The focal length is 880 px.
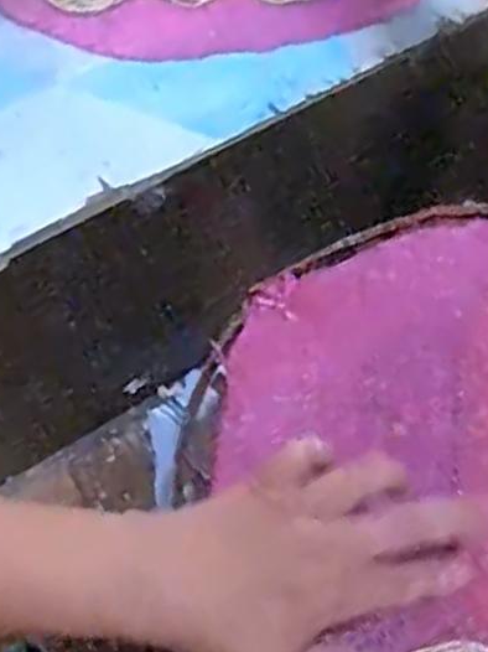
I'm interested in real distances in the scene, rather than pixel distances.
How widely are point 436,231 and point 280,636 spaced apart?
0.961 ft

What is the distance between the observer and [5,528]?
370 mm

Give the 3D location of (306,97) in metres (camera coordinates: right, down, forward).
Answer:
(0.042, -0.154, 0.591)

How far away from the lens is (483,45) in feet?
2.097

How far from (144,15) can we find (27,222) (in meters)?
0.211

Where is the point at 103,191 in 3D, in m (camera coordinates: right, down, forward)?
(-0.086, -0.082, 0.537)

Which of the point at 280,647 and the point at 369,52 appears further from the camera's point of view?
the point at 369,52

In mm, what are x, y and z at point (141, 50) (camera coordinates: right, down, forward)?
(-72, -196, 622)

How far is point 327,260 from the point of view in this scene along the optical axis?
552 millimetres

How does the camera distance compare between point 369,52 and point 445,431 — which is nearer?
point 445,431

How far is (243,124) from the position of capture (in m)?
0.578

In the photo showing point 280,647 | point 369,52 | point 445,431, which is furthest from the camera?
point 369,52

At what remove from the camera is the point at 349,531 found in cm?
37.0

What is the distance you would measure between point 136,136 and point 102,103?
40mm

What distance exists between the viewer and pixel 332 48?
24.65 inches

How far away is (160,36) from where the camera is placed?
62.8 centimetres

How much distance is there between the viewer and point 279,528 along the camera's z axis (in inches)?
14.66

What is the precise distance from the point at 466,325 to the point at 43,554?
28.5 cm

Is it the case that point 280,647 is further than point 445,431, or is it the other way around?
point 445,431

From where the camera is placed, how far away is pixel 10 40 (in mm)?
632

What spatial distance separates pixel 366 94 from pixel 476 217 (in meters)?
0.118

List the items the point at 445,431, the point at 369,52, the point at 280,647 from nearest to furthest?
the point at 280,647 → the point at 445,431 → the point at 369,52

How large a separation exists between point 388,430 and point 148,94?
0.922 ft
